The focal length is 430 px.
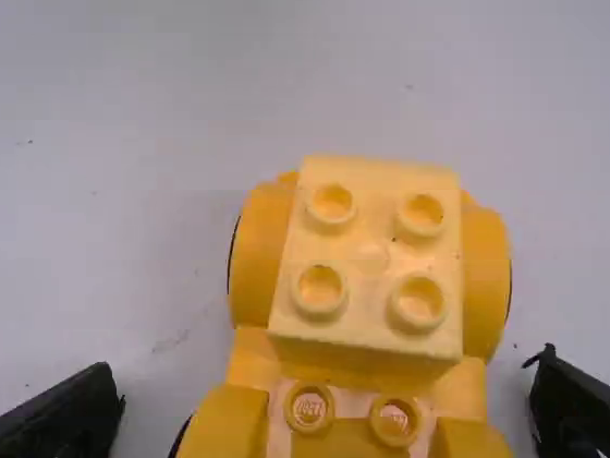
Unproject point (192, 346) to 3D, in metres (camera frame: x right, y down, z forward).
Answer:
(-0.028, 0.029, 0.108)

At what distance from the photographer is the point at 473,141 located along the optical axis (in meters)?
0.14

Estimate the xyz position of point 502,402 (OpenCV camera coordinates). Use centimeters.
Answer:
(4.7, 4.1, 9.8)

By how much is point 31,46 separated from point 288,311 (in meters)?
0.16

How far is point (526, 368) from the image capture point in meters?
0.10

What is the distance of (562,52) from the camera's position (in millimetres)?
157

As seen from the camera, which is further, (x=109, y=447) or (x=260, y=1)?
(x=260, y=1)

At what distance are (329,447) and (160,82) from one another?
13.4 centimetres

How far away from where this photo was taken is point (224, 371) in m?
0.10

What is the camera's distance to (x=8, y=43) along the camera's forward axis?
167 millimetres

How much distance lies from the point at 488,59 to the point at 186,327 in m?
0.14

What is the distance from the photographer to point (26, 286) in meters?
0.12

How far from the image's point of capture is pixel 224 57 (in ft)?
0.52

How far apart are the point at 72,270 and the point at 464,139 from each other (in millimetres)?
125

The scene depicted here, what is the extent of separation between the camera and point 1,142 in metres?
0.14

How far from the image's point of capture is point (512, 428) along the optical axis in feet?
0.31

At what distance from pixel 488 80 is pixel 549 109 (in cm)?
2.3

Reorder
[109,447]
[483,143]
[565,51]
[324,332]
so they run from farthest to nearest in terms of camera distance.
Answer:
[565,51]
[483,143]
[109,447]
[324,332]

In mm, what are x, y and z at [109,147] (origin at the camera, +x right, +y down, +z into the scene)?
(-63, -26, 140)

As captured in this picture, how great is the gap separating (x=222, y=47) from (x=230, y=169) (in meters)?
0.06

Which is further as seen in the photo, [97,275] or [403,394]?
[97,275]

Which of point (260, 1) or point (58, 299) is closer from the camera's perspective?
point (58, 299)

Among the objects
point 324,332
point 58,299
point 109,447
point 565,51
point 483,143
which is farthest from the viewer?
point 565,51
